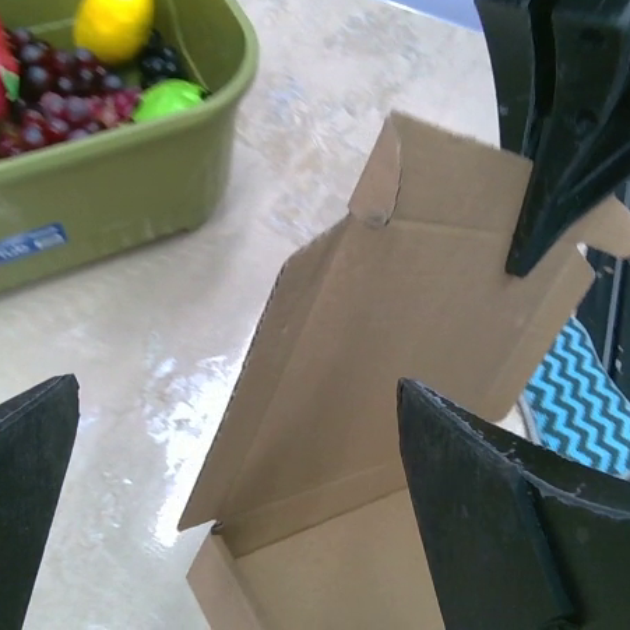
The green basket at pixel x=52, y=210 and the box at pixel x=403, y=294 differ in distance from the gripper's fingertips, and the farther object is the green basket.
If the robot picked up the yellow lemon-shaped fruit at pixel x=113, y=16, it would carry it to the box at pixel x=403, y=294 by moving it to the right in the frame.
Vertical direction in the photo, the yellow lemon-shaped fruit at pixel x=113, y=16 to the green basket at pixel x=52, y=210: down.
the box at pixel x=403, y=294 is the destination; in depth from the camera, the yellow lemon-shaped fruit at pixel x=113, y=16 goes closer
